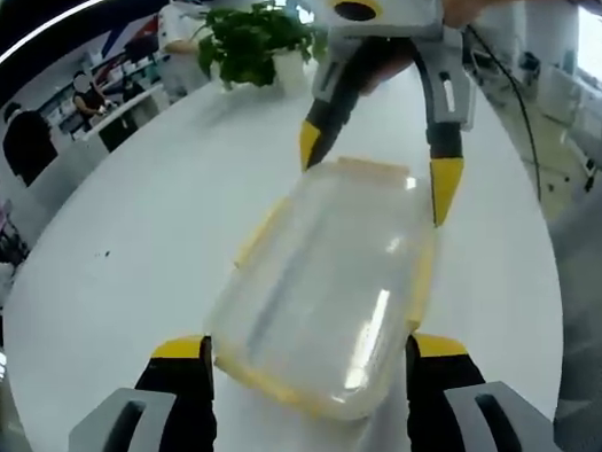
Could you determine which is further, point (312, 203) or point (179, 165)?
point (179, 165)

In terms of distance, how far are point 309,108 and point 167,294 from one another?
43.5 cm

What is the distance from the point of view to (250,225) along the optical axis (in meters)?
0.27

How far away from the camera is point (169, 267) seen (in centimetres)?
25.5

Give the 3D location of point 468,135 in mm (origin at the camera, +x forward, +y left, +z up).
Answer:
(315, -278, 150)

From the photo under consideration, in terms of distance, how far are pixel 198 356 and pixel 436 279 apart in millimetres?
190

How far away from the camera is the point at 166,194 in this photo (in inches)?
14.35

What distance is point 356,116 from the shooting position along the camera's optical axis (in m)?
0.41

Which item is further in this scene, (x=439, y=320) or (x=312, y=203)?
(x=312, y=203)

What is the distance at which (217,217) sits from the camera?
11.60 inches

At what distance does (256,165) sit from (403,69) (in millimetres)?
253

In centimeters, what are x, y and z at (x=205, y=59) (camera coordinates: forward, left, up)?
(44.6, 22.9, 39.4)

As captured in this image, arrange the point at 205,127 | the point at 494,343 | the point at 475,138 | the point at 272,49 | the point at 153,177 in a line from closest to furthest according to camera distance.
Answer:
1. the point at 494,343
2. the point at 475,138
3. the point at 153,177
4. the point at 272,49
5. the point at 205,127

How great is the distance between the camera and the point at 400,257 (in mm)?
177

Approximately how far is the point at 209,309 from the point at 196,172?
0.854ft

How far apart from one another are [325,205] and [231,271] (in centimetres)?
11.3

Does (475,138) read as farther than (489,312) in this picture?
Yes

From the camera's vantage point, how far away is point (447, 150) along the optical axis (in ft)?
0.41

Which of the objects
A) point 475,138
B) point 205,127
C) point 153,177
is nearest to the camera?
point 475,138

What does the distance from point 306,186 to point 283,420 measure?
0.20 metres

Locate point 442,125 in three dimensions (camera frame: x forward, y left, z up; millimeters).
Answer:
(120, -85, 61)

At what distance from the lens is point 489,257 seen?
0.598 ft

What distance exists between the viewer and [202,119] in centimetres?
59.0
